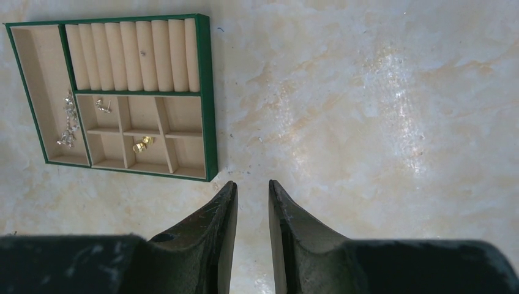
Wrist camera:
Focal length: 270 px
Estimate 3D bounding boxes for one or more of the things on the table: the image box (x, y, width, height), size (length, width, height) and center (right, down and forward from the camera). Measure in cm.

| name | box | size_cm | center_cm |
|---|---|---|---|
| green jewelry tray | [6, 14, 212, 168] | [21.8, 15.5, 2.3] | [-15.1, -4.9, 27.8] |

